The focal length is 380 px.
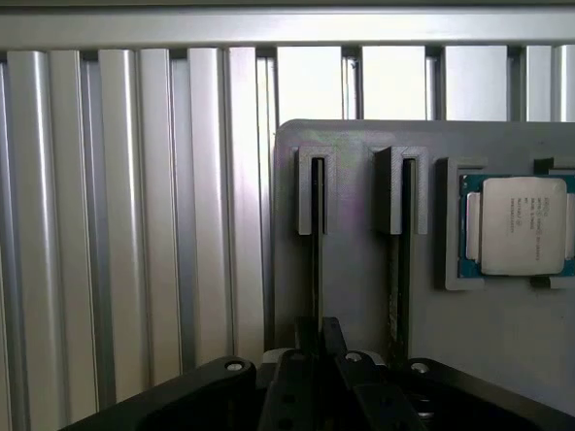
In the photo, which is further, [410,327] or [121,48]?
[121,48]

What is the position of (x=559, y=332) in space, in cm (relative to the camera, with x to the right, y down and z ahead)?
(12.8, 5.5, 17.7)

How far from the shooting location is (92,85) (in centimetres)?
17.7

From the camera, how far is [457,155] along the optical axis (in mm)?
172

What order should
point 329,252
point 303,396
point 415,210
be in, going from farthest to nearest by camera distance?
point 329,252
point 415,210
point 303,396

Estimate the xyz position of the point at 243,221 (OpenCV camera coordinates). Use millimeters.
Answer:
(-21, 3, 178)

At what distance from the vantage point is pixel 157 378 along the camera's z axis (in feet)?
0.585

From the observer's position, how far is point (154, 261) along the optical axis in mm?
178

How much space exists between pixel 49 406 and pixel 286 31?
0.678 feet

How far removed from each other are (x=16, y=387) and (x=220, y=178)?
0.137 m

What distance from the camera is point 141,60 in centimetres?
17.5

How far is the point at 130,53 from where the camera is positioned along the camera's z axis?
6.91 inches

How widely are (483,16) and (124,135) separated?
17.8 centimetres

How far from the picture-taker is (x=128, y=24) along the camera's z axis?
174 mm

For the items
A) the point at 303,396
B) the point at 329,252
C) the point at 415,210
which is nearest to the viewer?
the point at 303,396

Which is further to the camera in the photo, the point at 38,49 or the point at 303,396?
the point at 38,49

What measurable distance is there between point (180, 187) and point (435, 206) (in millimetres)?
117

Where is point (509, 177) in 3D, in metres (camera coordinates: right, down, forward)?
(0.094, -0.016, 0.160)

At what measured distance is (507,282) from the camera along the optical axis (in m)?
0.175

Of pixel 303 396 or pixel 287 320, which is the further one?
pixel 287 320

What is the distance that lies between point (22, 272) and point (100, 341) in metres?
0.048

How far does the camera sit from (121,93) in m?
0.175

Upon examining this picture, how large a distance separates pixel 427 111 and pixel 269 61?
0.078 meters
